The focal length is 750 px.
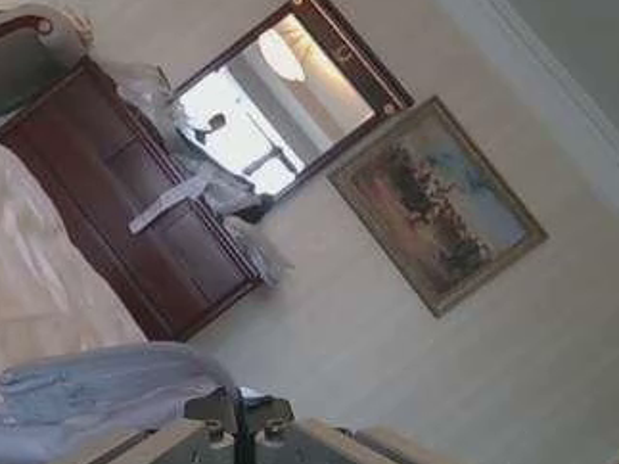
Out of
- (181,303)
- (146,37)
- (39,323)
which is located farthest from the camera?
(146,37)

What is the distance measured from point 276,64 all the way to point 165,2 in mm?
614

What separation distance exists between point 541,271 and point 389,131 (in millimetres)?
921

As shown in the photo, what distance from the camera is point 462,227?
3.519 m

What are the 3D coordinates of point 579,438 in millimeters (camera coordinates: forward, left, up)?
(3508, -1177, -912)

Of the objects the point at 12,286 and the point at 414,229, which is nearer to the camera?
the point at 12,286

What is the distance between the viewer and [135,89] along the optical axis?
3040 mm

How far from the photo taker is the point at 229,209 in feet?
10.078

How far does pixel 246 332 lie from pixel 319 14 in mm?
1492

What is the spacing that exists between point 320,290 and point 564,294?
1.079 metres

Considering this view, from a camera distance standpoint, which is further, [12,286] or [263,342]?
[263,342]

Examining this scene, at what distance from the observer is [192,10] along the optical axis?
3.508 m

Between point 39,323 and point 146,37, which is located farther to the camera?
point 146,37

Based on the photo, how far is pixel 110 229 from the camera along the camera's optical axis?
9.638 feet

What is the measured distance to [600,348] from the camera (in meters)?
3.538

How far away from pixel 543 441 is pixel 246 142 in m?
1.881

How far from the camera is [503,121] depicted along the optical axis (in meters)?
3.570

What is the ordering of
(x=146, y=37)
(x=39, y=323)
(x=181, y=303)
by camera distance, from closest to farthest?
(x=39, y=323) < (x=181, y=303) < (x=146, y=37)

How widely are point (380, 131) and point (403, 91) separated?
0.206m

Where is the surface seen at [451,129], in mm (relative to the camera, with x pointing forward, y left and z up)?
(3540, -629, 466)

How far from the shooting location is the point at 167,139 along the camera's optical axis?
3.069 m

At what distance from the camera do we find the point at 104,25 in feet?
11.407

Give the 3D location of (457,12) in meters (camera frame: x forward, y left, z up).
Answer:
(3.586, -0.664, 1.011)
